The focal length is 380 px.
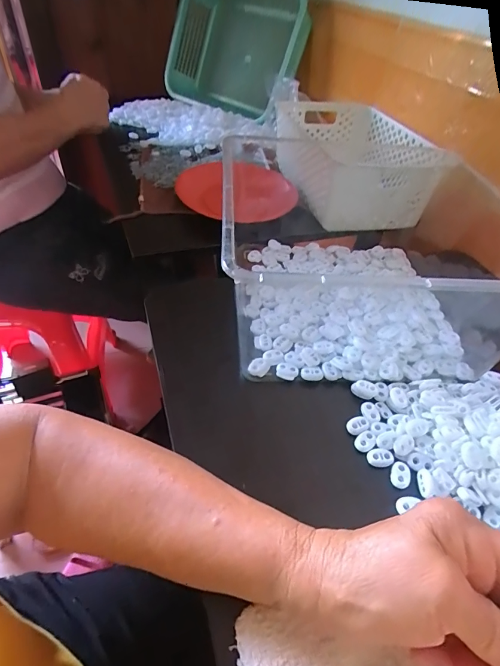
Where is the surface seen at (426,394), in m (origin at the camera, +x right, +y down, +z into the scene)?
(0.170, 0.059, 0.368)

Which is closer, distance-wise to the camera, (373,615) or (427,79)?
(373,615)

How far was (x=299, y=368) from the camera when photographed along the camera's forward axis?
0.39 m

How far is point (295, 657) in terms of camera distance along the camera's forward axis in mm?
216

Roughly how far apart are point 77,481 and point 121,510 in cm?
3.6

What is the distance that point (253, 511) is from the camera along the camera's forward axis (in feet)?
0.76

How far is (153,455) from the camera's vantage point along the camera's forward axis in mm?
264

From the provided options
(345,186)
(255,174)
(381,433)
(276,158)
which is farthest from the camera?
(276,158)

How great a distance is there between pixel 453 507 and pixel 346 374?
0.20 metres

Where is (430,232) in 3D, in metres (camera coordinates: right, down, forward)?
(0.284, -0.157, 0.597)

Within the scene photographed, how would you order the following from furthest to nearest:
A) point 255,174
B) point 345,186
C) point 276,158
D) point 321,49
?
point 321,49, point 276,158, point 255,174, point 345,186

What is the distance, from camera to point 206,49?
4.114 feet

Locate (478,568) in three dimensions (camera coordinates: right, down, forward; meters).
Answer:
(0.113, 0.117, 0.189)

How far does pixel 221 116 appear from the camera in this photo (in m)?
0.96

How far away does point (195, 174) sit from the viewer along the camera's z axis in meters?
0.67

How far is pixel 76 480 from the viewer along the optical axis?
249 mm

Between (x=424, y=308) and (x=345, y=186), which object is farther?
(x=345, y=186)

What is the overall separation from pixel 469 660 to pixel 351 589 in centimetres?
7.5

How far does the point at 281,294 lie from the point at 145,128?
2.229 feet

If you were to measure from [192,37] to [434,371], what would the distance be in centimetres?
127.1

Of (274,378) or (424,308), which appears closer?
(274,378)

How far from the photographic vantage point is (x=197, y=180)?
67.3 cm

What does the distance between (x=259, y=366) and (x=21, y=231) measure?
592mm
